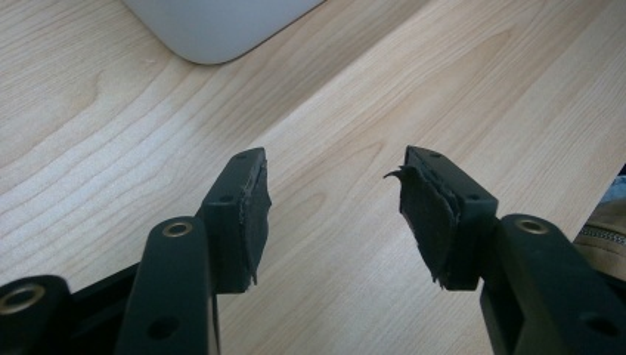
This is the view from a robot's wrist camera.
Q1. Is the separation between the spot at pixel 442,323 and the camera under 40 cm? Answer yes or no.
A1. Yes

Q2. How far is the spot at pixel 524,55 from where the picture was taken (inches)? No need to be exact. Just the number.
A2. 9

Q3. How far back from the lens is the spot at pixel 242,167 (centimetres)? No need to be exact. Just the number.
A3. 10

